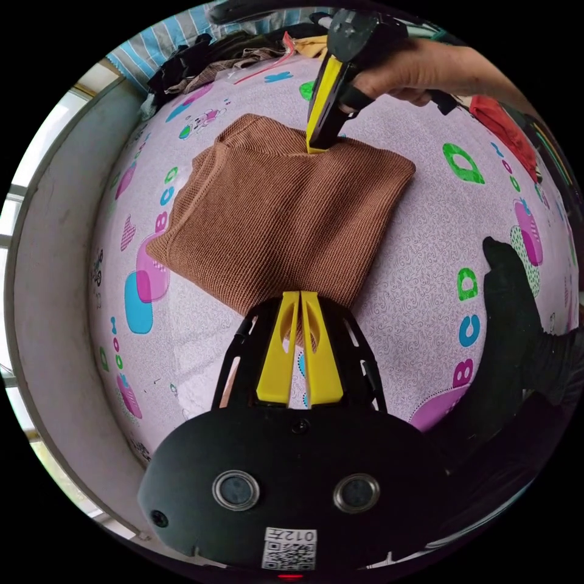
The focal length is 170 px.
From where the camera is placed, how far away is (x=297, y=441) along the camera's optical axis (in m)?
0.04

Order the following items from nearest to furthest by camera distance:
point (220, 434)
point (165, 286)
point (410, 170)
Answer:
point (220, 434)
point (410, 170)
point (165, 286)

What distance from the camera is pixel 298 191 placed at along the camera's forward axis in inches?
6.03

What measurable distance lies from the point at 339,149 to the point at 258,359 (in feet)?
0.68

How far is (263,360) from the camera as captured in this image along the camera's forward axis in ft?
0.25

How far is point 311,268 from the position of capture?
6.33 inches

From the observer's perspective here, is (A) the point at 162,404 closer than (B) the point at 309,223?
No

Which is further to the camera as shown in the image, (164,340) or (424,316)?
(164,340)

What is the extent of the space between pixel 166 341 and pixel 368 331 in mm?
300

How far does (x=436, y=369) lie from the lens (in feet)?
0.49

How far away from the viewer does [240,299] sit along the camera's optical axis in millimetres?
157

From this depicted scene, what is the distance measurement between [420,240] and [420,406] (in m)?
0.20

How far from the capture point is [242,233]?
0.16 meters

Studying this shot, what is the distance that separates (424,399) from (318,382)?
7.78 inches

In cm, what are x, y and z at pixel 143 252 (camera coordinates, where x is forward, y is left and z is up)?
(25.1, 29.4, 8.7)

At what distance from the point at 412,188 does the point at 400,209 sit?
41 mm

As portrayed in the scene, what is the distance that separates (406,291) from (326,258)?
96 millimetres

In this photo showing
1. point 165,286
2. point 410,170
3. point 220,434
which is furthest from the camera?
point 165,286

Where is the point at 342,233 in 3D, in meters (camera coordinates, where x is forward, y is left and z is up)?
(0.155, -0.047, 0.061)

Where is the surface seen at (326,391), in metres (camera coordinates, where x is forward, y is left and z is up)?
(0.064, -0.014, -0.039)

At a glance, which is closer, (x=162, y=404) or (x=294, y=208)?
(x=294, y=208)

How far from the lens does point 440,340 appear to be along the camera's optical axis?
151 millimetres

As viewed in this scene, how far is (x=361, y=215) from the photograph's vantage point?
151mm
